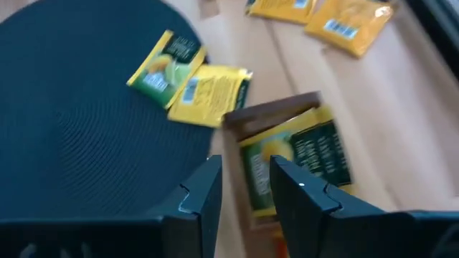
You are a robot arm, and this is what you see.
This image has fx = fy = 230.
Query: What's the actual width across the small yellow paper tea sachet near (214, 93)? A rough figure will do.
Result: 6 cm
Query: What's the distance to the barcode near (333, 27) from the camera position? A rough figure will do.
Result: 24 cm
